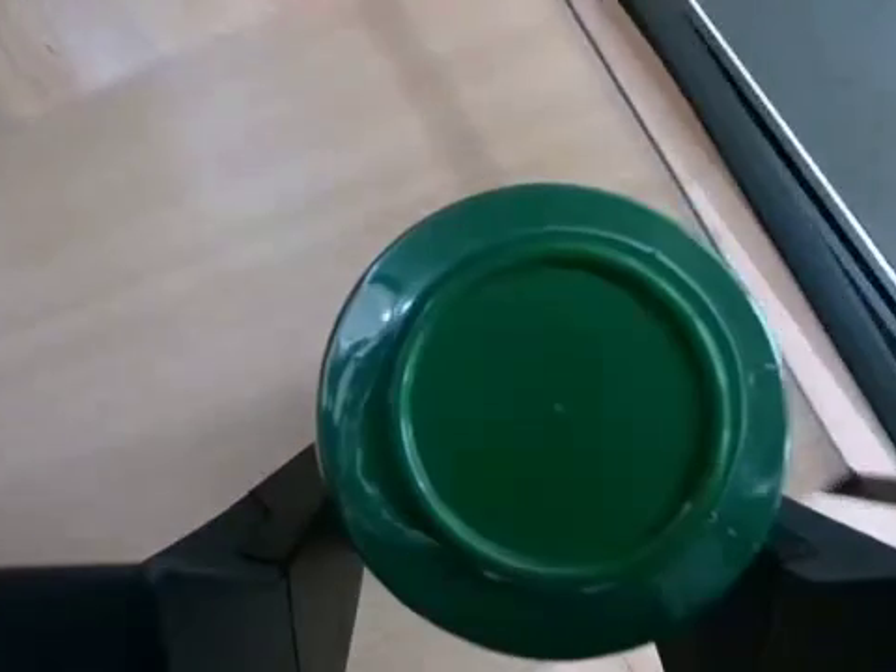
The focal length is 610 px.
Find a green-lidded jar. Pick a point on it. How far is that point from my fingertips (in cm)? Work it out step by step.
Where the fingertips would meet: pixel (494, 441), depth ≈ 10.9 cm
Green-lidded jar: pixel (551, 420), depth ≈ 6.1 cm
Ahead = object depth - fingertip depth = 6.1 - 10.9 = -4.8 cm
Right of the fingertips ≈ 0.1 cm
Down from the fingertips ≈ -1.0 cm
Distance = √(ahead² + right² + down²) = √((-4.8)² + 0.1² + (-1.0)²) = 4.9 cm
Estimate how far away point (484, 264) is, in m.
0.06
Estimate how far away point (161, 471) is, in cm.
15.3
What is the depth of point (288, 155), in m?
0.17
